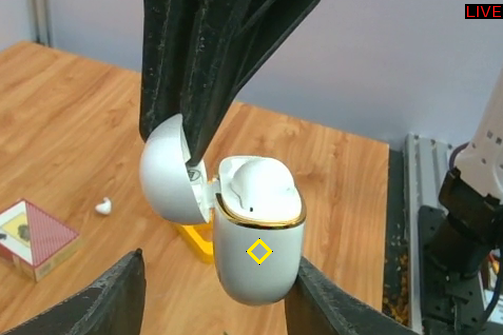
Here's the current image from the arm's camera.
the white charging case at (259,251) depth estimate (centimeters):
11.3
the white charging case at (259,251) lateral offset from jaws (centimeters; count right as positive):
1.1
